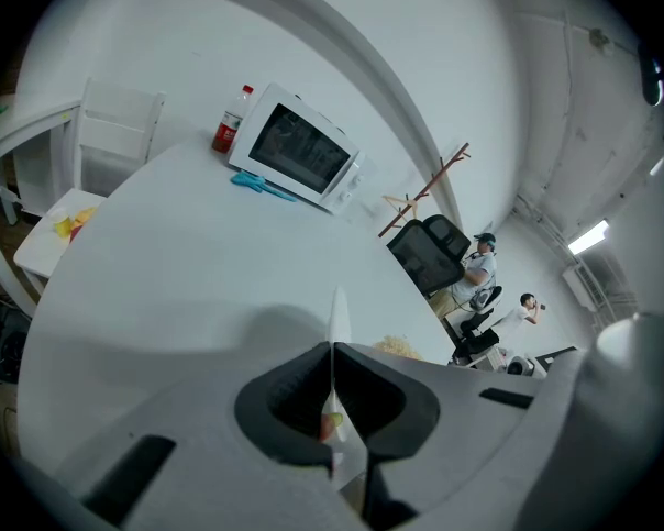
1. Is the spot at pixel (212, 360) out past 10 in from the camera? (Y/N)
N
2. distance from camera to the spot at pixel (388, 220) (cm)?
approx. 155.1 cm
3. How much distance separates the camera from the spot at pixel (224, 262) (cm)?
approx. 20.0 cm
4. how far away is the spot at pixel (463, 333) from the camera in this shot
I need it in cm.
approx. 304.2 cm
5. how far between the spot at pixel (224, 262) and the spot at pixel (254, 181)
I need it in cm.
approx. 28.1 cm
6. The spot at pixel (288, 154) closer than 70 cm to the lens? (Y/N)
Y
